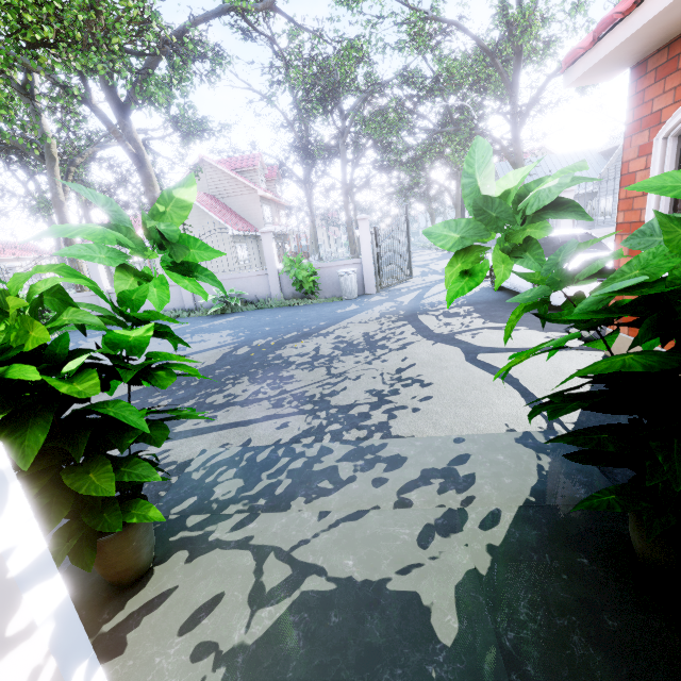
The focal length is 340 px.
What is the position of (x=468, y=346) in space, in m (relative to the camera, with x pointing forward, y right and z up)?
(5.29, 1.99, -0.09)

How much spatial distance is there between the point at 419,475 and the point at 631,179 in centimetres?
390

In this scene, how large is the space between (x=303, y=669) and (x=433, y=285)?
37.9 ft

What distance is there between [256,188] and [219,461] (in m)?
27.9

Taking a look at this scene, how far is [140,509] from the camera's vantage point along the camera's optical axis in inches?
58.3

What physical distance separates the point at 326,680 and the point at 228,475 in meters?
1.71

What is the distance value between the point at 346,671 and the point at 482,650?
1.56ft

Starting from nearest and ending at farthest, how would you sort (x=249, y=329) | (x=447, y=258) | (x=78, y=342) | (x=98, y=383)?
1. (x=98, y=383)
2. (x=249, y=329)
3. (x=78, y=342)
4. (x=447, y=258)

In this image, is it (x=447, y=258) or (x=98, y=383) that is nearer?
(x=98, y=383)

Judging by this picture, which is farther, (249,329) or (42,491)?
(249,329)

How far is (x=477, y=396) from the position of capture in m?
3.69

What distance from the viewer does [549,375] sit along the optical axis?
3.97 m

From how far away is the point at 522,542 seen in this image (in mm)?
1561

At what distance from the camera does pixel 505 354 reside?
4750 millimetres

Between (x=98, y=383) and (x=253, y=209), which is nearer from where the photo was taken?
(x=98, y=383)

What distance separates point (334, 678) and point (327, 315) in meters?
8.09

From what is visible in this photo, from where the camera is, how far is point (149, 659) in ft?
4.22

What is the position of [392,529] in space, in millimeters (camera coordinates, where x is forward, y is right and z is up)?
(1719, 260, -953)

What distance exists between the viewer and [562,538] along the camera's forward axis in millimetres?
1551

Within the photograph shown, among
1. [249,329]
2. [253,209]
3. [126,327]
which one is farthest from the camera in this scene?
[253,209]

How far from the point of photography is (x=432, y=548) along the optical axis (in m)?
1.59

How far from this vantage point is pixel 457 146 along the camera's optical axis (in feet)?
46.3

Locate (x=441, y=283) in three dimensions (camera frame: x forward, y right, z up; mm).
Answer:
(12055, 3560, 2015)
